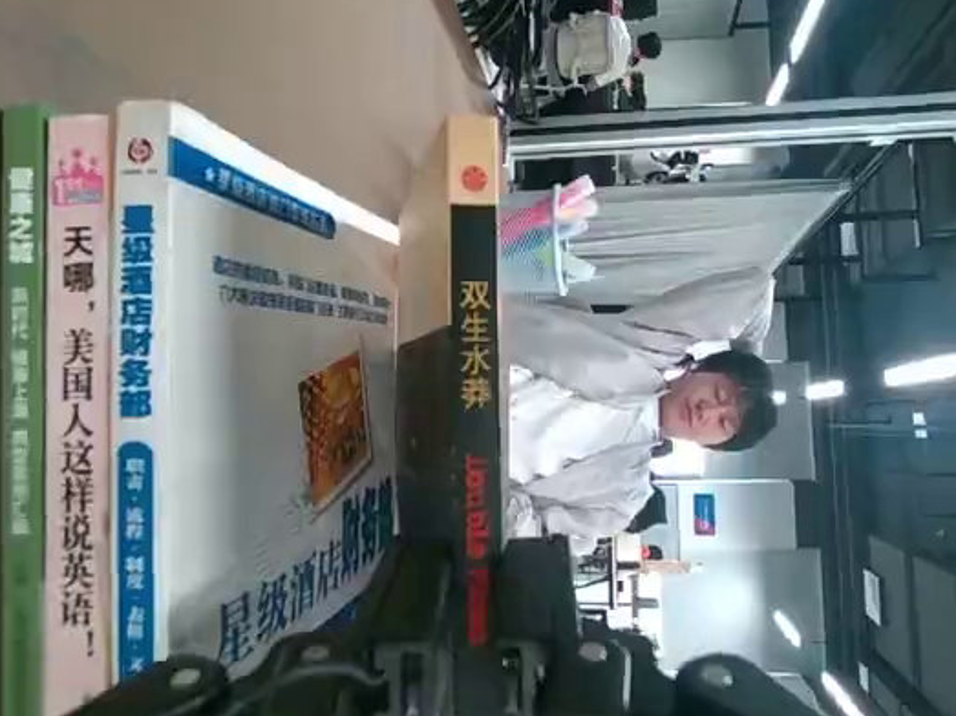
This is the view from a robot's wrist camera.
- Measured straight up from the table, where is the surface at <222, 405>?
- Measured up from the table, the surface at <222, 405> is at 4.5 centimetres.
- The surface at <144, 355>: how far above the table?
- The surface at <144, 355> is 4.1 centimetres above the table.
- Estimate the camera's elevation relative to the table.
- The camera is 15.4 centimetres above the table.
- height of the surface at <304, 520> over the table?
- Relative to the table, the height of the surface at <304, 520> is 4.4 centimetres.
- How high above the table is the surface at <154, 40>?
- Relative to the table, the height of the surface at <154, 40> is 0.0 centimetres.
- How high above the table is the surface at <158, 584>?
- Measured up from the table, the surface at <158, 584> is at 4.2 centimetres.
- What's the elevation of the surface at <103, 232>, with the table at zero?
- Measured up from the table, the surface at <103, 232> is at 3.0 centimetres.
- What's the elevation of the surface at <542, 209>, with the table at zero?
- Relative to the table, the height of the surface at <542, 209> is 7.9 centimetres.
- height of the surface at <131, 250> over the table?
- The surface at <131, 250> is 3.8 centimetres above the table.
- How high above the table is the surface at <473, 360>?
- Measured up from the table, the surface at <473, 360> is at 12.2 centimetres.
